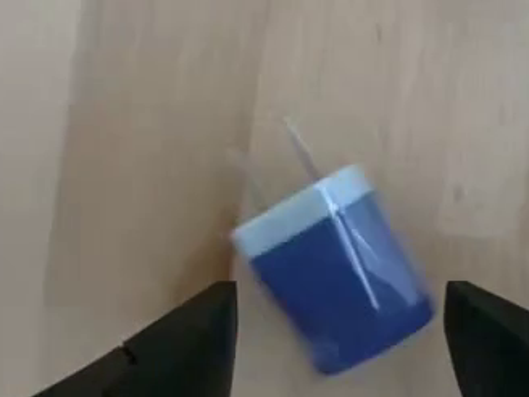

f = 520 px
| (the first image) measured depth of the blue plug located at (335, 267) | 3.7 inches |
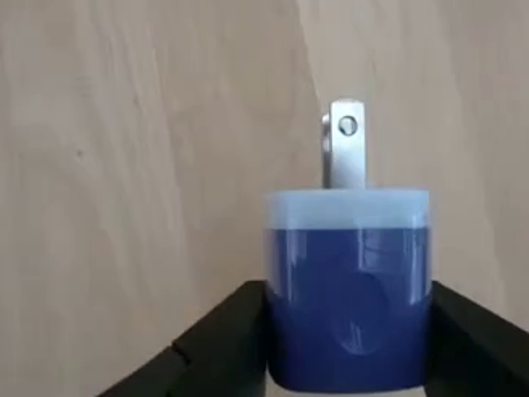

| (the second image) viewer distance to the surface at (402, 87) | 6.7 inches |
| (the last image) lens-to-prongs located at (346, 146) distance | 4.2 inches |
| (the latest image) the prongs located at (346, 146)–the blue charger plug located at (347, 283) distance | 1.2 inches |
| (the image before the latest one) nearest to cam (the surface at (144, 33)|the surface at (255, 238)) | the surface at (255, 238) |
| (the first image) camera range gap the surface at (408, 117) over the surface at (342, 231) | 1.0 inches |
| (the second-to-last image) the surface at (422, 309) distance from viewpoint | 3.8 inches |
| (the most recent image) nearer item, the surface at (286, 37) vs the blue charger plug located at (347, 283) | the blue charger plug located at (347, 283) |
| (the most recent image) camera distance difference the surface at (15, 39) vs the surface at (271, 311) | 2.9 inches |
